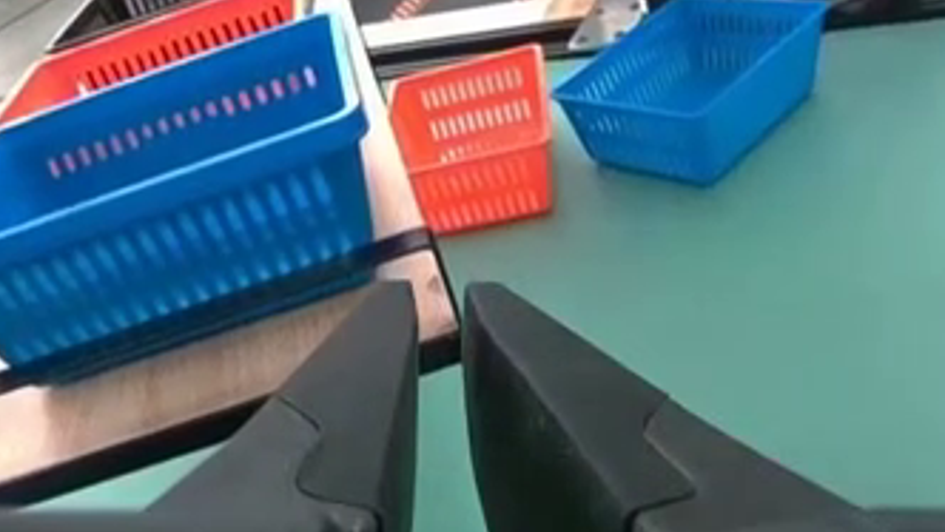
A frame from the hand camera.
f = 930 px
Q: Judging by the image, how wide do you think the blue basket at [678, 120] is?
A) 16.2 centimetres B) 32.7 centimetres
A: A)
Q: How far is it from the orange basket at [471, 109] over to the blue basket at [678, 120]?
A) 18.2 centimetres B) 29.9 centimetres
A: A)
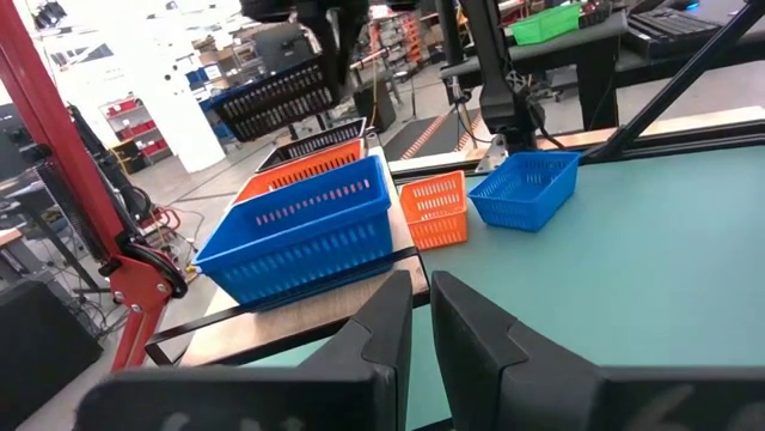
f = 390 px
Q: How far is it from the orange basket at [434, 199] over to the blue basket at [524, 190]?
A) 14.9 centimetres B) 28.7 centimetres
A: A)
